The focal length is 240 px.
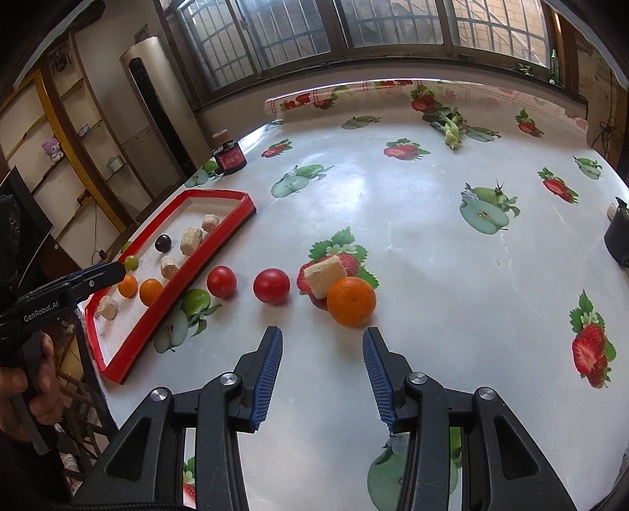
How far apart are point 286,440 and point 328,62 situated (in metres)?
1.58

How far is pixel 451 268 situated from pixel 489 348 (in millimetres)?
79

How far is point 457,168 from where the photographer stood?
28.0 centimetres

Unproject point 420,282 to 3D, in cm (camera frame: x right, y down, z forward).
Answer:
(8.4, 1.0, 19.3)

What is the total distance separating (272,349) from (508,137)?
54.3cm

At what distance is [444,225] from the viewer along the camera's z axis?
0.22 metres

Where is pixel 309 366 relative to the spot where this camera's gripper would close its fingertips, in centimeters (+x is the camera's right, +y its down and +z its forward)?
(-1.0, 3.6, 4.3)

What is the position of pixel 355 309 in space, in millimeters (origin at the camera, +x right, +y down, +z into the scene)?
(24, 27, 165)

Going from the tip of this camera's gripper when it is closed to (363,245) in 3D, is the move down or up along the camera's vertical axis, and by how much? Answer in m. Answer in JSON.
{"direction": "up", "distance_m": 0.062}

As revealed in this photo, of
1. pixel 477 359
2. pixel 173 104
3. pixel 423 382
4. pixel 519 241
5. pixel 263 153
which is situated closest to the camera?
pixel 423 382

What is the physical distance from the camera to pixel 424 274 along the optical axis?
7.74 inches

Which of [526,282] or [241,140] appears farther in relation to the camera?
[241,140]

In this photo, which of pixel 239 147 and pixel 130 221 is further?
pixel 130 221

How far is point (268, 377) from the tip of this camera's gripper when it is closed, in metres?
0.05

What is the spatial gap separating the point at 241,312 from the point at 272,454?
132 mm

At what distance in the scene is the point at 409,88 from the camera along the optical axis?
424mm

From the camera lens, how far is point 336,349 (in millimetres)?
176

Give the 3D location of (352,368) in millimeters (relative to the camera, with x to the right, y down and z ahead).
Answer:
(23, 70, 164)

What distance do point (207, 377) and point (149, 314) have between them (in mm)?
102

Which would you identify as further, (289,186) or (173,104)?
(173,104)

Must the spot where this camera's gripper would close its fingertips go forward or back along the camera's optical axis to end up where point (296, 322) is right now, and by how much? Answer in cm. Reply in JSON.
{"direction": "forward", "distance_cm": 7.0}

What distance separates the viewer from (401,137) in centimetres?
37.5

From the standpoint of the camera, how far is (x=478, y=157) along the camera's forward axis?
29.0cm

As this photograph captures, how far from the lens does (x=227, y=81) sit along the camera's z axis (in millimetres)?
1520

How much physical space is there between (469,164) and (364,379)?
325 millimetres

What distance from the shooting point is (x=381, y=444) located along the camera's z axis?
125mm

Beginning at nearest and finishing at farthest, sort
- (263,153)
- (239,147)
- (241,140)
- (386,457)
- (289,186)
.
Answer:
(386,457), (289,186), (239,147), (263,153), (241,140)
